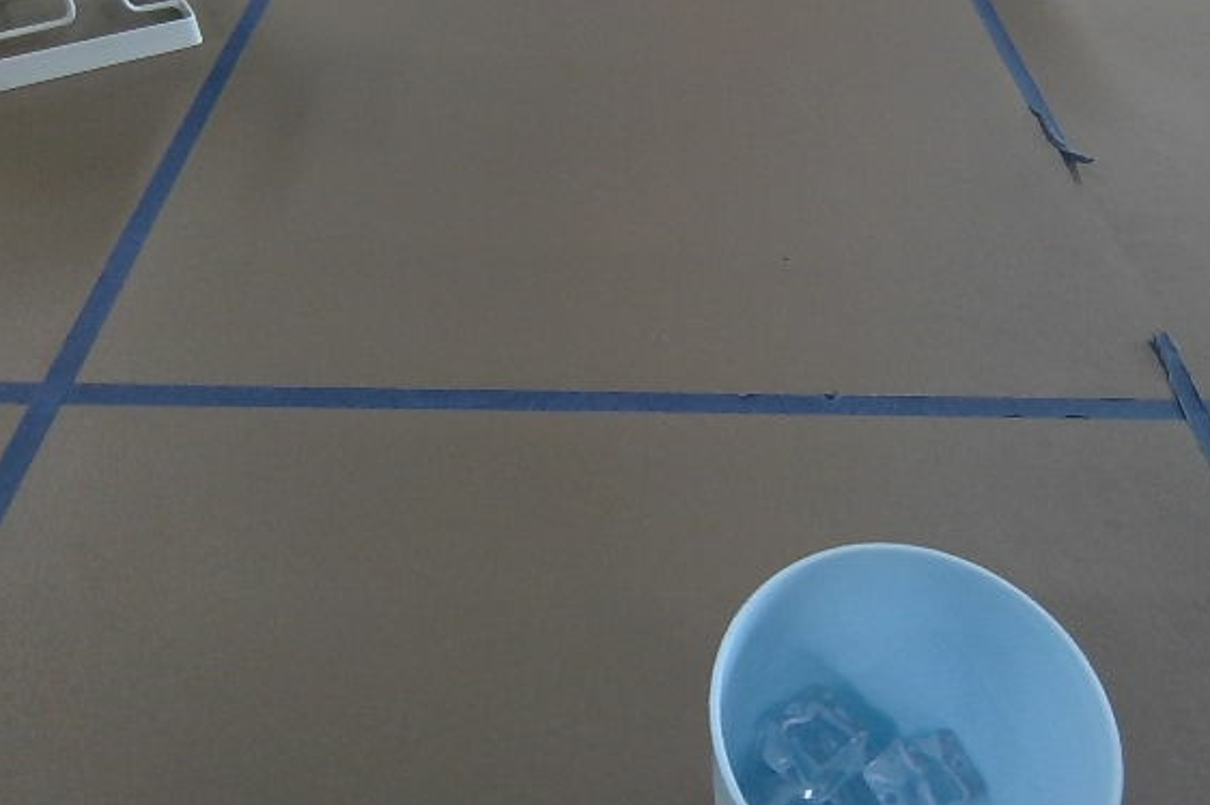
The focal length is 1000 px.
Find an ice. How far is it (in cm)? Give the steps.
Position in the image: (924, 778)
Edge pixels: (881, 804), (967, 759)
Size in pixels = √((967 - 881)² + (804 - 759)²) = 97 px
Real size ≈ 2.3 cm
Depth = focal length · real size / size in pixels = 1000 · 2.3 / 97 = 23.7 cm
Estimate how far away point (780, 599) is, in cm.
22.1
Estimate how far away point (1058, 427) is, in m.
0.357
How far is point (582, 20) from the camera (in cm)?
53.5
